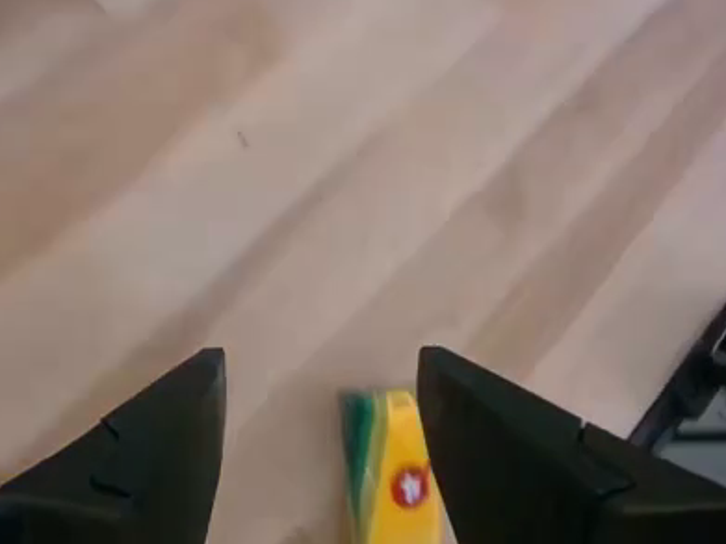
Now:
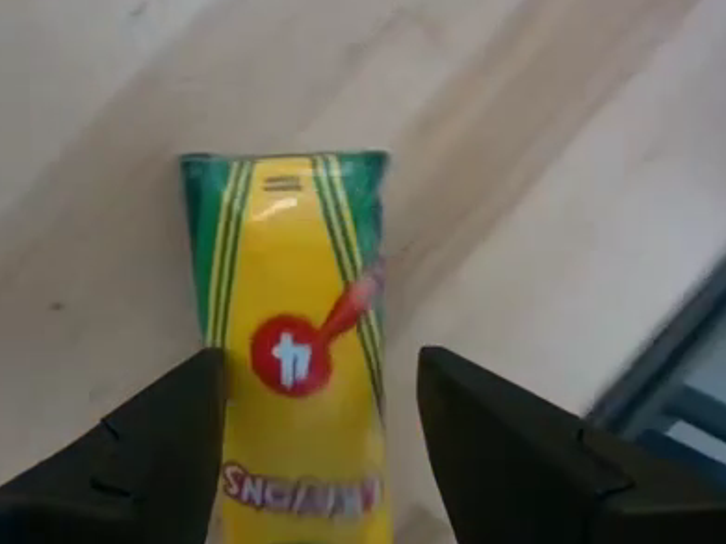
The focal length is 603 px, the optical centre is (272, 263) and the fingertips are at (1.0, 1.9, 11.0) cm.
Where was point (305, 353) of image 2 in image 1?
[416, 483]
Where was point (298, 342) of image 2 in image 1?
[413, 477]
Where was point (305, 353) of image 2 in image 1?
[416, 483]
